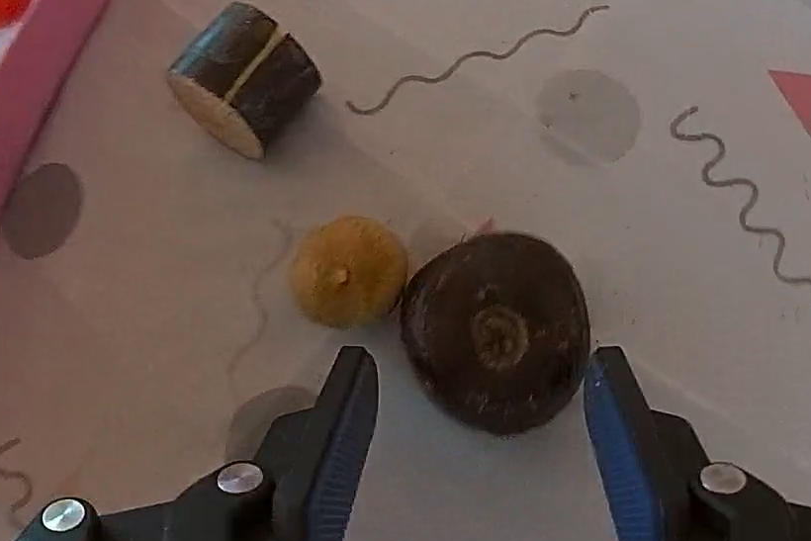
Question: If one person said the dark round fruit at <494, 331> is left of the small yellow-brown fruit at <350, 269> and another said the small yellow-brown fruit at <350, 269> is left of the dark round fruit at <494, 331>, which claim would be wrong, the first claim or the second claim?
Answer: The first claim.

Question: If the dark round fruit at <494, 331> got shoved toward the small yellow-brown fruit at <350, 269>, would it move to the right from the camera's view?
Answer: No.

